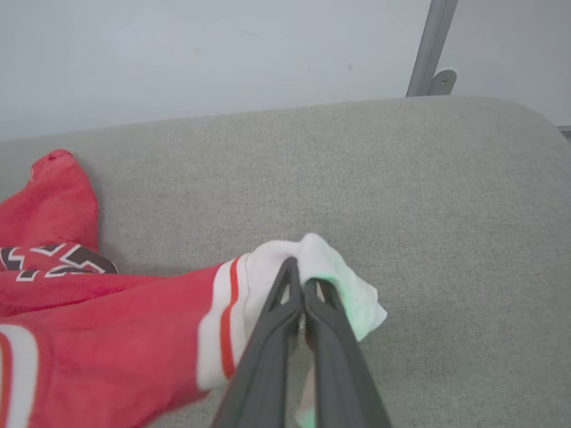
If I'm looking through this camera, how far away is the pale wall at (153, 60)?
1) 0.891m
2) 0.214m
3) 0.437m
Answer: 3) 0.437m
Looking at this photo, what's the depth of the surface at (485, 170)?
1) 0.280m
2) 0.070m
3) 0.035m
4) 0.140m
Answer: 1) 0.280m
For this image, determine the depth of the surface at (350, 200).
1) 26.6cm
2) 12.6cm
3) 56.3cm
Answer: 1) 26.6cm
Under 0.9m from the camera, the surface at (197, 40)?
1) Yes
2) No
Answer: 1) Yes
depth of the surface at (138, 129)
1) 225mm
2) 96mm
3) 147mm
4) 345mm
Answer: 4) 345mm
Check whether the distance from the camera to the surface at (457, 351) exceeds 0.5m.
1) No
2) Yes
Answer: 1) No
